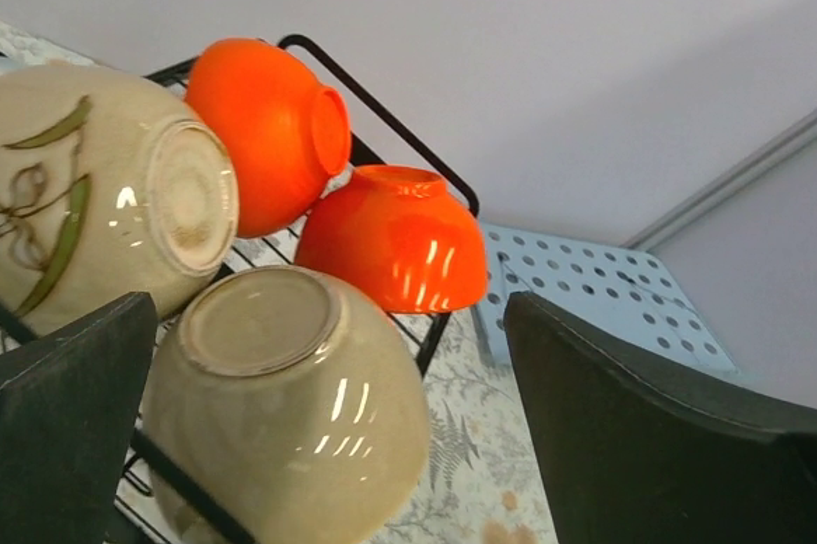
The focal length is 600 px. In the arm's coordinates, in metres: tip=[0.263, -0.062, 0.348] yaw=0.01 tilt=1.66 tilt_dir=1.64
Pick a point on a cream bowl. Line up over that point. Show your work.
Cream bowl: at (287, 417)
Going straight down, the gripper lands at: (217, 410)
Gap right in the picture ≈ 0.019 m
Gap up in the picture ≈ -0.001 m
Picture right, in the arm's axes = (cos(yaw), sin(yaw)) = (cos(0.01), sin(0.01)) = (1.000, 0.010)
Picture up, in the arm's axes = (-sin(yaw), cos(yaw)) = (-0.010, 1.000)
Move = gap right × picture right + gap up × picture up = 0.019 × (1.000, 0.010) + (-0.001) × (-0.010, 1.000) = (0.019, -0.001) m
Goal = tip + move = (0.263, -0.062) + (0.019, -0.001) = (0.282, -0.063) m
Distance to move = √(0.019² + (-0.001)²) = 0.019 m
Lined up already (within 0.02 m)? 0.019 < 0.02, so yes
